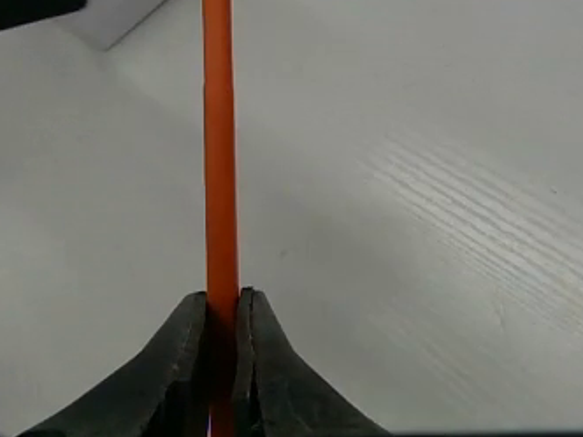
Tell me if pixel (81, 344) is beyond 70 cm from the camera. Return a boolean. False
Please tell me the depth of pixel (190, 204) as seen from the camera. 37.0 cm.
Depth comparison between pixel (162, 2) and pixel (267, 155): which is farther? Pixel (162, 2).
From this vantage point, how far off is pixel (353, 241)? 32.3 cm.
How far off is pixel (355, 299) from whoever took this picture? 31.4 cm.
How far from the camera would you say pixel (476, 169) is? 30.7 cm.
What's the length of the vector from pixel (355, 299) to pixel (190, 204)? 10.9 cm.
